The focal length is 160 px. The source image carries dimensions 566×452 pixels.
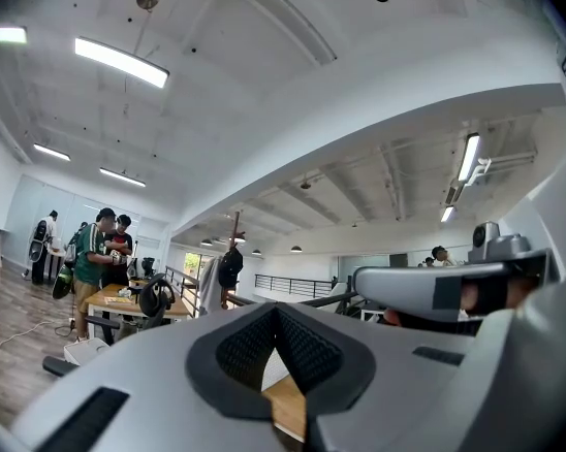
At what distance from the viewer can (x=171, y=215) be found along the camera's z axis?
4.192 m

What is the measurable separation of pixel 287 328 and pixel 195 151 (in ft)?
12.668

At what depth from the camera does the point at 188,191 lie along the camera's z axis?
13.304 feet

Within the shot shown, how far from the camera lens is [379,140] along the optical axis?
942 mm

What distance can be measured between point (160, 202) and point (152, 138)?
210.9 cm

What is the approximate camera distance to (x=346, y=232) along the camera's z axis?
20.604 feet

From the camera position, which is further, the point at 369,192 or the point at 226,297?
the point at 369,192

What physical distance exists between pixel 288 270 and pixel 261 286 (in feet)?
4.966

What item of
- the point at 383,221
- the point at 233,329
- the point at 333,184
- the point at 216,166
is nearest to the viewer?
the point at 233,329

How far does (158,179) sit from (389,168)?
6109mm

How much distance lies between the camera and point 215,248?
6454 millimetres

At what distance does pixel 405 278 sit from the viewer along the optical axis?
0.078 meters

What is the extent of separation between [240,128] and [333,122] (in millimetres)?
2039

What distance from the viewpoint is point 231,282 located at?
1005mm

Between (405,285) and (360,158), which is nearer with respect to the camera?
(405,285)

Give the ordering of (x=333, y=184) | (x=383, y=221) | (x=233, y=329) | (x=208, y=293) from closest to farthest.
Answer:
(x=233, y=329) → (x=208, y=293) → (x=333, y=184) → (x=383, y=221)

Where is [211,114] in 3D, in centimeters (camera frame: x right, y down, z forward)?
(-118.2, -189.9, 212.5)

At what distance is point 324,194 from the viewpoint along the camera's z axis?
4512 mm

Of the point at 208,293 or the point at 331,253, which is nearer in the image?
the point at 208,293

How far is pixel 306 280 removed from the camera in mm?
6469

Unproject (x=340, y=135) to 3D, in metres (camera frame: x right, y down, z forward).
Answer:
(0.403, -0.625, 0.964)

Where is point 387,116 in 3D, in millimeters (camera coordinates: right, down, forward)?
(662, -682, 754)

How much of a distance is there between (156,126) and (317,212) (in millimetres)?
5009
